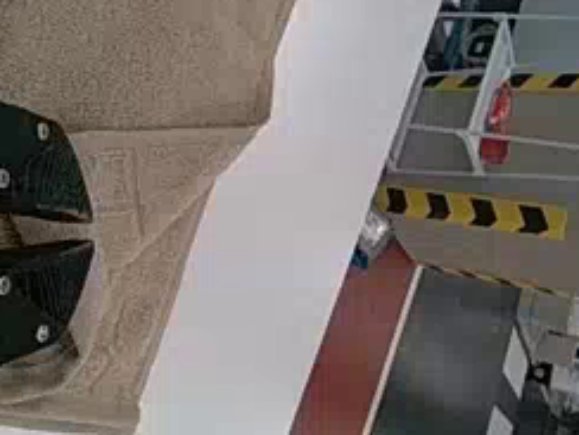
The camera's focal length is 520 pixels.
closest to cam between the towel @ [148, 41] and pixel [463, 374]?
The towel @ [148, 41] is closer to the camera.
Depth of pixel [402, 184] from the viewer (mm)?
The camera is 2338mm from pixel [402, 184].
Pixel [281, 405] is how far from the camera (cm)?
I'd say 44.2cm.
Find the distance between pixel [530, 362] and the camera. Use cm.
That's 791.0cm.
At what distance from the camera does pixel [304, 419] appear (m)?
About 2.287m.
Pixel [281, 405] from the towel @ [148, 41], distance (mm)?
They're about 317mm apart.
